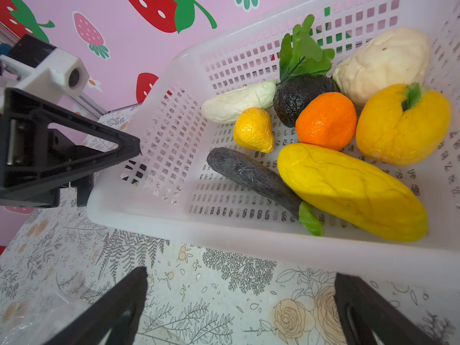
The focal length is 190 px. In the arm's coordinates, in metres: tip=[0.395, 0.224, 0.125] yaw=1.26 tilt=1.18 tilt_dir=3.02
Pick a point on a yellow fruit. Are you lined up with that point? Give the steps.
Yellow fruit: at (339, 183)
Going straight down, the gripper lands at: (291, 301)
Offset right in the image ≈ 0.063 m
Offset up in the image ≈ 0.066 m
Image right, in the arm's axes = (cos(yaw), sin(yaw)) = (cos(1.26), sin(1.26)) = (0.306, 0.952)
Image up, in the arm's axes = (-sin(yaw), cos(yaw)) = (-0.952, 0.306)
Move = offset right × image right + offset up × image up = 0.063 × (0.306, 0.952) + 0.066 × (-0.952, 0.306) = (-0.044, 0.080) m
Target = tip + move = (0.395, 0.224) + (-0.044, 0.080) = (0.351, 0.304) m
Distance to move = √((-0.044)² + 0.080²) = 0.091 m
Lined up (within 0.02 m)? 0.091 ≥ 0.02, so no
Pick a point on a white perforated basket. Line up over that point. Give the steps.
White perforated basket: at (162, 195)
Going straight down, the gripper lands at: (291, 301)
Offset right in the image ≈ -0.143 m
Offset up in the image ≈ 0.116 m
Image right, in the arm's axes = (cos(yaw), sin(yaw)) = (cos(1.26), sin(1.26)) = (0.306, 0.952)
Image up, in the arm's axes = (-sin(yaw), cos(yaw)) = (-0.952, 0.306)
Move = offset right × image right + offset up × image up = -0.143 × (0.306, 0.952) + 0.116 × (-0.952, 0.306) = (-0.154, -0.101) m
Target = tip + move = (0.395, 0.224) + (-0.154, -0.101) = (0.241, 0.123) m
Distance to move = √((-0.154)² + (-0.101)²) = 0.184 m
Lined up already (within 0.02 m)? 0.184 ≥ 0.02, so no
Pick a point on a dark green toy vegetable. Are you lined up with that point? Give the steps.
Dark green toy vegetable: at (302, 88)
Going straight down, the gripper lands at: (291, 301)
Offset right in the image ≈ 0.060 m
Offset up in the image ≈ 0.182 m
Image right, in the arm's axes = (cos(yaw), sin(yaw)) = (cos(1.26), sin(1.26)) = (0.306, 0.952)
Image up, in the arm's axes = (-sin(yaw), cos(yaw)) = (-0.952, 0.306)
Move = offset right × image right + offset up × image up = 0.060 × (0.306, 0.952) + 0.182 × (-0.952, 0.306) = (-0.155, 0.113) m
Target = tip + move = (0.395, 0.224) + (-0.155, 0.113) = (0.240, 0.337) m
Distance to move = √((-0.155)² + 0.113²) = 0.192 m
Lined up (within 0.02 m)? 0.192 ≥ 0.02, so no
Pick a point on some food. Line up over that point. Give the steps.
Food: at (233, 164)
Going straight down, the gripper lands at: (291, 301)
Offset right in the image ≈ -0.034 m
Offset up in the image ≈ 0.123 m
Image right, in the arm's axes = (cos(yaw), sin(yaw)) = (cos(1.26), sin(1.26)) = (0.306, 0.952)
Image up, in the arm's axes = (-sin(yaw), cos(yaw)) = (-0.952, 0.306)
Move = offset right × image right + offset up × image up = -0.034 × (0.306, 0.952) + 0.123 × (-0.952, 0.306) = (-0.128, 0.005) m
Target = tip + move = (0.395, 0.224) + (-0.128, 0.005) = (0.267, 0.229) m
Distance to move = √((-0.128)² + 0.005²) = 0.128 m
Lined up already (within 0.02 m)? 0.128 ≥ 0.02, so no
